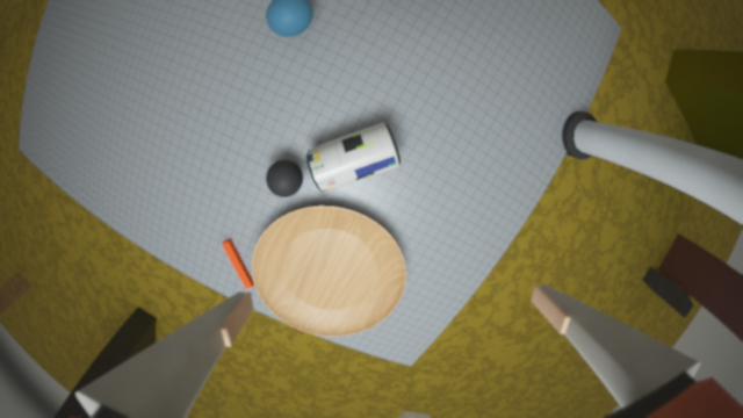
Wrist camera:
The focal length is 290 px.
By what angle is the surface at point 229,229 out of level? 0 degrees.
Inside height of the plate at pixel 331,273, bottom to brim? 1.0 inches.
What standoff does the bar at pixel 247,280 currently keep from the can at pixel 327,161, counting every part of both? 7.9 inches.
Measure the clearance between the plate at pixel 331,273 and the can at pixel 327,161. 1.0 inches.
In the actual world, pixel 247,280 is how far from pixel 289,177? 9.1 inches.
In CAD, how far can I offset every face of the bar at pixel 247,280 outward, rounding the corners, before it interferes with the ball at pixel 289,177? 5.4 inches.
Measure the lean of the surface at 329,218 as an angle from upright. 66 degrees.
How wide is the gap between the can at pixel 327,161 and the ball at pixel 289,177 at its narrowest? 0.7 inches.
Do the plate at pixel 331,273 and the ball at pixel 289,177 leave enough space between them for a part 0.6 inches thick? Yes.
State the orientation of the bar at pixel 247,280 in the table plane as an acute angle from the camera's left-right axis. 73 degrees.
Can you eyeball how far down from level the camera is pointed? 70 degrees.
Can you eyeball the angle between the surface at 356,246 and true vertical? 89 degrees.
